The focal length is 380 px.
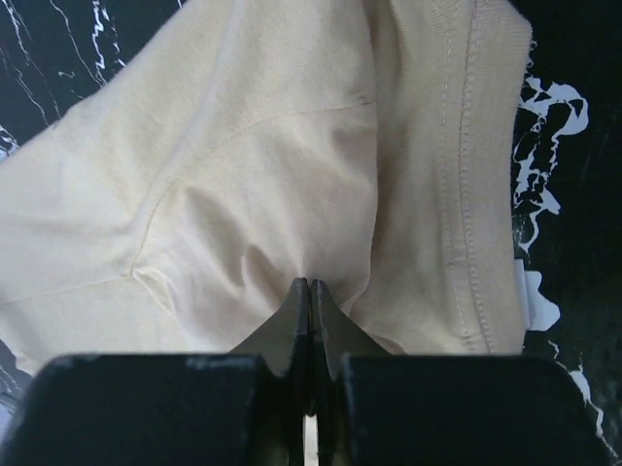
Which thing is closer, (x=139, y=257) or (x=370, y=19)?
(x=370, y=19)

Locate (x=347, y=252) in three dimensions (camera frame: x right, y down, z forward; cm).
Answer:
(1.3, 0.6, 15.5)

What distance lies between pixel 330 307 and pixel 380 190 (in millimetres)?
64

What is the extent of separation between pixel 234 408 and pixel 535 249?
14.4 cm

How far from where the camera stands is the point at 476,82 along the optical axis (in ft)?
0.402

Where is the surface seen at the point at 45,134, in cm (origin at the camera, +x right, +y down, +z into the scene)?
(-16.2, -6.2, 22.6)

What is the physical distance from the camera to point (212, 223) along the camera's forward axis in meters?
0.189

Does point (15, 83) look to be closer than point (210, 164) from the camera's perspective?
No

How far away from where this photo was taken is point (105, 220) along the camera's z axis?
24.6 cm

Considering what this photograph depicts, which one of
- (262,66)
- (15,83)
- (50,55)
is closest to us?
(262,66)

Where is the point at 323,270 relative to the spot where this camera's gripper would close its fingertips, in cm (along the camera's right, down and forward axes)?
(0.5, -0.6, 0.8)

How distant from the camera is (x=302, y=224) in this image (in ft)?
0.508

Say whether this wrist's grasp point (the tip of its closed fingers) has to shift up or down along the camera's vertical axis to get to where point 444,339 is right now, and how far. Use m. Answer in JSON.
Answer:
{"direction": "down", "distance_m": 0.026}

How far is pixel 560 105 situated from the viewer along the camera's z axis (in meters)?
0.118

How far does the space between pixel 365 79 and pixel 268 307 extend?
109mm

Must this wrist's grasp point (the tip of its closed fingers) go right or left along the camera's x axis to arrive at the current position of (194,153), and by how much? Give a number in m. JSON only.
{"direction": "left", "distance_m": 0.055}

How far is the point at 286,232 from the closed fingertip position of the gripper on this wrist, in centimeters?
2.7

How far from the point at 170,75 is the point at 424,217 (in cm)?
12.7

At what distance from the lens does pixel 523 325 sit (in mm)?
158

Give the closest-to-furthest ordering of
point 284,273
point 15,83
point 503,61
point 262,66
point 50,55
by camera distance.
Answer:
1. point 503,61
2. point 262,66
3. point 284,273
4. point 50,55
5. point 15,83

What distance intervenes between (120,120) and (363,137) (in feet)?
0.417

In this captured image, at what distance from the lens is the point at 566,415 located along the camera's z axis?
0.102ft

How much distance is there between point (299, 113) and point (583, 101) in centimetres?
9.2

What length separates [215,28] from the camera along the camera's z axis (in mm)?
150

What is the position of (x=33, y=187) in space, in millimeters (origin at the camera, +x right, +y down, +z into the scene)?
(-195, -34, 261)

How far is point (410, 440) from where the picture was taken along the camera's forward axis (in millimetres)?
30

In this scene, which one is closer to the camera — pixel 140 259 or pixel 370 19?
pixel 370 19
